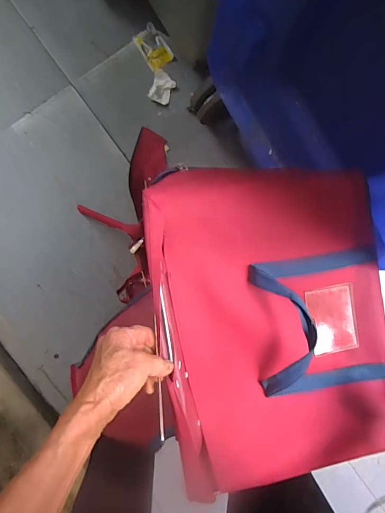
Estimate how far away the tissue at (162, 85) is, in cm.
101.2
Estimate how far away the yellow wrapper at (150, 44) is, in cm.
101.1
